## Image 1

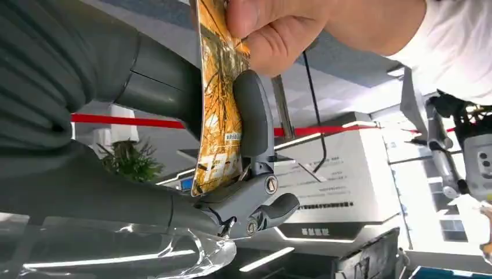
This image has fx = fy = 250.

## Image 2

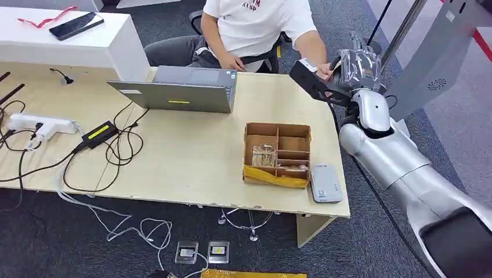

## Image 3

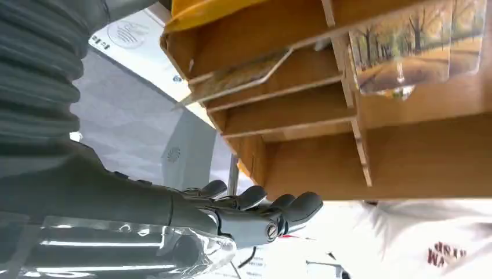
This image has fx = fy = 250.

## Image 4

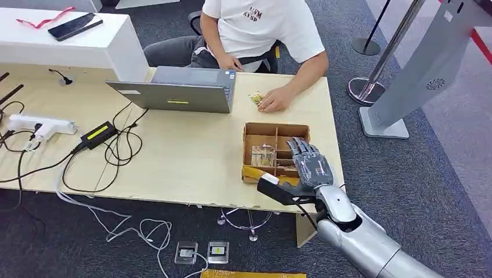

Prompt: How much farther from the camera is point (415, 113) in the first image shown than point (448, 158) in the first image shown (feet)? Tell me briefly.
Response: 4.9 ft farther.

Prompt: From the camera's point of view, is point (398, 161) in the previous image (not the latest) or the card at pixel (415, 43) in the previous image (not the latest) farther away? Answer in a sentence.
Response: I think point (398, 161) in the previous image (not the latest).

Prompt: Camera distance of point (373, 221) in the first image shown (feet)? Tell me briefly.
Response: 15.6 ft.

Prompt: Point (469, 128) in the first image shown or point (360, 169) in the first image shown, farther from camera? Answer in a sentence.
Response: That's point (360, 169) in the first image shown.

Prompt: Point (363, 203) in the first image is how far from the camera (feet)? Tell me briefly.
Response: About 16.0 ft from the camera.

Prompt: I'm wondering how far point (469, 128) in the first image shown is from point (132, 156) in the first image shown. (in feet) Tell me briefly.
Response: Roughly 9.3 ft in a straight line.

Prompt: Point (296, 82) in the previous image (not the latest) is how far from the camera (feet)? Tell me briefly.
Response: Depth: 0.5 ft.

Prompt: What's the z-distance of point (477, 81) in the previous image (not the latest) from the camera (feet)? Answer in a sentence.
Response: That's 0.6 ft.

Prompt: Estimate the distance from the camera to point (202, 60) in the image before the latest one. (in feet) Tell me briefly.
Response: Roughly 0.6 ft from the viewpoint.

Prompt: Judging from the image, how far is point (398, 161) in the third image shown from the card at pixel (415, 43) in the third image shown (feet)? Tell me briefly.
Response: About 0.3 ft apart.

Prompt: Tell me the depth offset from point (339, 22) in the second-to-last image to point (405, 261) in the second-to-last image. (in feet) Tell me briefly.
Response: Approximately 1.7 ft.

